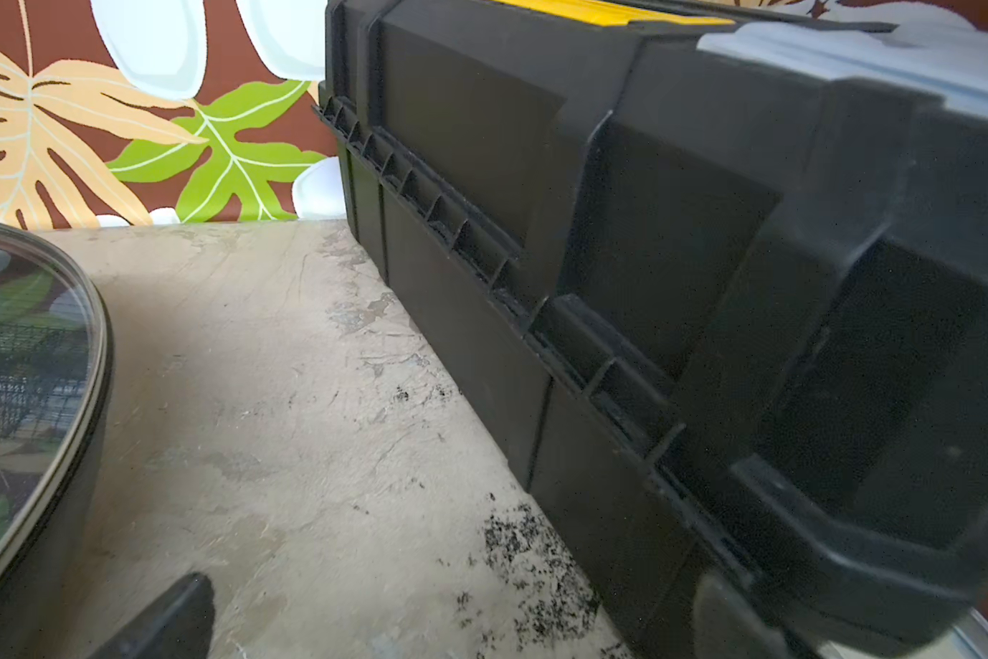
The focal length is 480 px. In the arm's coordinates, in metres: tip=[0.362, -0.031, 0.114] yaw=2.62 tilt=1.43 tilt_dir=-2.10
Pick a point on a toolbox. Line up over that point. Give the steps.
Toolbox: pixel (656, 229)
Spot straight below the gripper: below the picture
Offset right in the picture ≈ 0.050 m
Offset up in the picture ≈ 0.067 m
Picture right, in the arm's axes = (cos(yaw), sin(yaw)) = (cos(2.62), sin(2.62)) = (-0.867, 0.498)
Picture up, in the arm's axes = (-sin(yaw), cos(yaw)) = (-0.498, -0.867)
Move = offset right × picture right + offset up × picture up = 0.050 × (-0.867, 0.498) + 0.067 × (-0.498, -0.867) = (-0.077, -0.033) m
Target = tip + move = (0.362, -0.031) + (-0.077, -0.033) = (0.285, -0.064) m
Length of the move = √((-0.077)² + (-0.033)²) = 0.084 m
Lined up before the move (within 0.02 m)? 0.084 ≥ 0.02, so no
